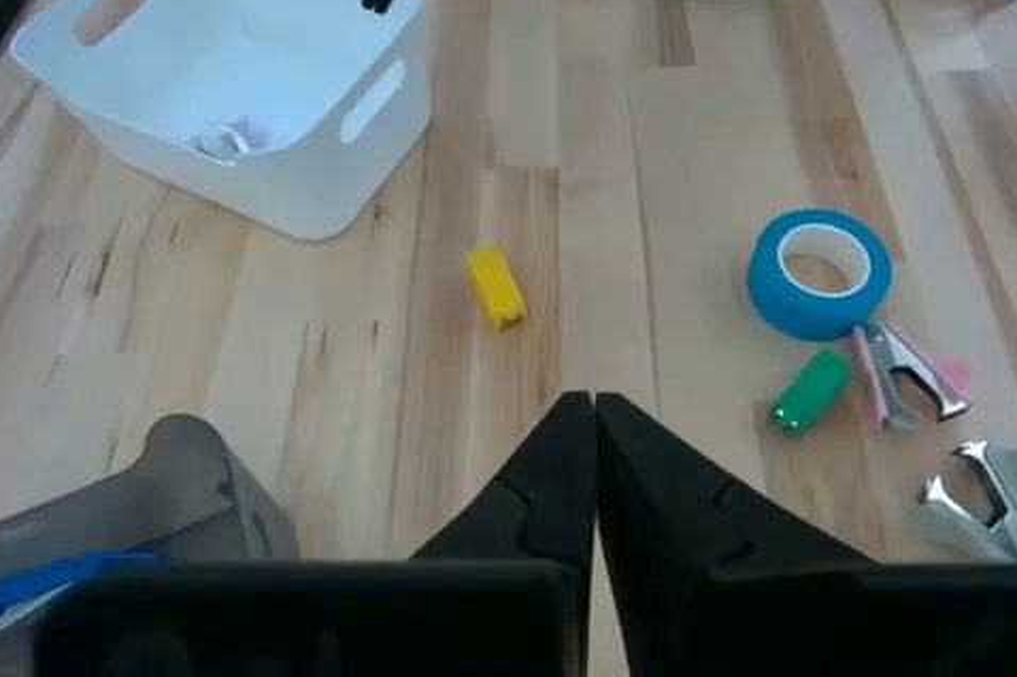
Please determine how far apart the blue tape roll near x=822, y=233 and the white bin near x=252, y=50 are. Use centimetres.

About 38.0 cm

Find the true width of the blue tape roll. Use centimetres.

About 6.1 cm

Give the depth of the blue tape roll relative to the camera. Use centimetres.

About 33.6 cm

Guess how far the white bin is from the lens. Use centimetres.

About 46.3 cm

